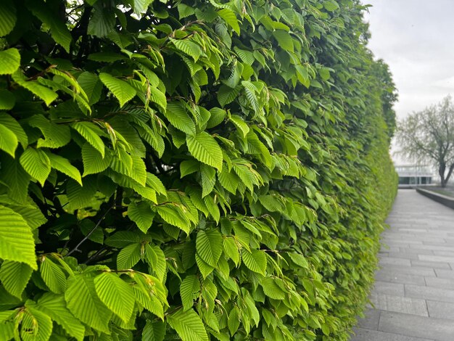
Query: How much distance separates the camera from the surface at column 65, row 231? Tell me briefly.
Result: The z-distance from the camera to the surface at column 65, row 231 is 64.1 cm.
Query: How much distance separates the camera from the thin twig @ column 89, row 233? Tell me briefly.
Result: The z-distance from the camera to the thin twig @ column 89, row 233 is 63.7 cm.
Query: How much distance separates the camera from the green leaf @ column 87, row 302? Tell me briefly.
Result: The z-distance from the camera to the green leaf @ column 87, row 302 is 55.9 cm.
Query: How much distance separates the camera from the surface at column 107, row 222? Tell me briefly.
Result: The z-distance from the camera to the surface at column 107, row 222 is 67.5 cm.
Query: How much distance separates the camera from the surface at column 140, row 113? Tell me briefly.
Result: The z-distance from the camera to the surface at column 140, row 113 is 62.2 cm.
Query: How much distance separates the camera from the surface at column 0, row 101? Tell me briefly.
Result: The z-distance from the camera to the surface at column 0, row 101 is 54.7 cm.
